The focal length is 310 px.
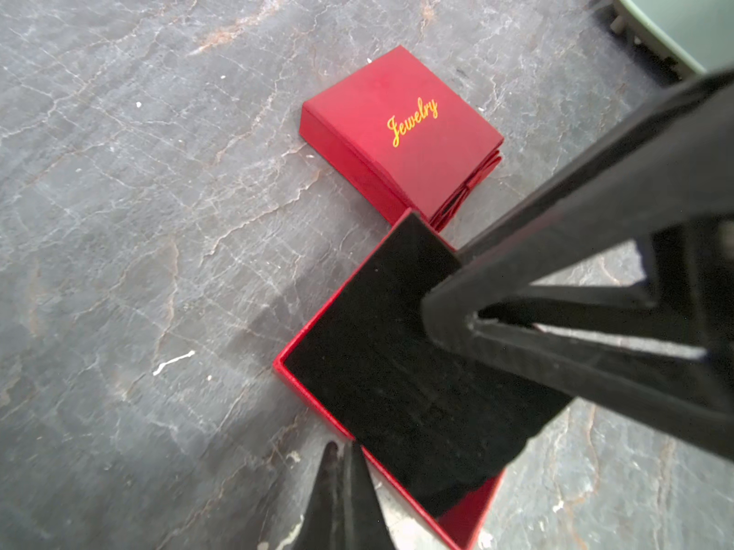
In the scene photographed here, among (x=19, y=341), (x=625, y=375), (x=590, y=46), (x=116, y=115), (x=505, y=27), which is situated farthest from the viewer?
(x=590, y=46)

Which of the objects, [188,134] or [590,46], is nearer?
[188,134]

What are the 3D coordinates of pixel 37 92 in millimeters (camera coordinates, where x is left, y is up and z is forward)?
(155, 81, 132)

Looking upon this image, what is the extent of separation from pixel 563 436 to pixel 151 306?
0.642 feet

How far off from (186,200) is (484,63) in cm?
24.0

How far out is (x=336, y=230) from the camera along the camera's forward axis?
0.16m

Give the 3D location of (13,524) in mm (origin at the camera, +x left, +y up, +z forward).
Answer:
(110, -73, 85)

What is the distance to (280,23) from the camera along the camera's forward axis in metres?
0.20

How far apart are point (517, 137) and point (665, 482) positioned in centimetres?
20.3

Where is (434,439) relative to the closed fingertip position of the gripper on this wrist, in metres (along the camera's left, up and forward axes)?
(-0.029, 0.001, 0.007)

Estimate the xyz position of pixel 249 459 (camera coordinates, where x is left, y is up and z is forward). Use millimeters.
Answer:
(44, -65, 111)

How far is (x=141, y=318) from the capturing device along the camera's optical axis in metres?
0.12

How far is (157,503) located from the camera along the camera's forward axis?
0.10 meters

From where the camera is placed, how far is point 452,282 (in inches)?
3.47

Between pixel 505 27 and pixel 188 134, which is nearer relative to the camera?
pixel 188 134

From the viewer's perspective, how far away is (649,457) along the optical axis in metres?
0.17

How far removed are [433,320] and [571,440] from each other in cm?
11.8

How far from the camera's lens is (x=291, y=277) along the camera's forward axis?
0.14 metres

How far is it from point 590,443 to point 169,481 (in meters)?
0.19

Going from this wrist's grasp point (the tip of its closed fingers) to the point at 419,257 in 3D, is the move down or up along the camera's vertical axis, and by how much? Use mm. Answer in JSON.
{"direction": "up", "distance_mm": 57}

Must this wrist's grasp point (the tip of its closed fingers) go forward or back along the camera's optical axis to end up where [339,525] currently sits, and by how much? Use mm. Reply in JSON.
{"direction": "back", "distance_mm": 32}

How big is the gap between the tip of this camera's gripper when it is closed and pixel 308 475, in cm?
3.3

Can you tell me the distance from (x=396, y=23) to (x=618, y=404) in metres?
0.26

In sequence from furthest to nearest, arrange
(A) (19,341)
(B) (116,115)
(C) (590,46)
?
(C) (590,46) > (B) (116,115) > (A) (19,341)

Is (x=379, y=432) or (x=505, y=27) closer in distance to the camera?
(x=379, y=432)

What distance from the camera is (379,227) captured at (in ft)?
0.54

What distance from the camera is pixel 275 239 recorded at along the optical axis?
14.5 cm
